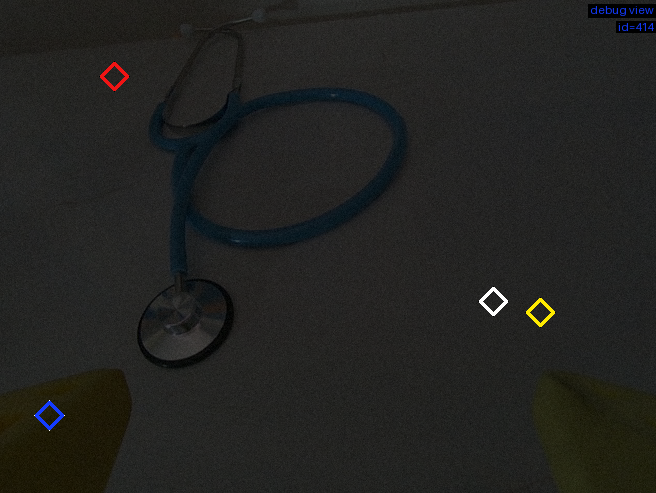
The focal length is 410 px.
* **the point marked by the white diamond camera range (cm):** 17.8
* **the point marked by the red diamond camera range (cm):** 36.4
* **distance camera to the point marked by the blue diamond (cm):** 7.0
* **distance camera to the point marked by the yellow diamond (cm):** 17.2
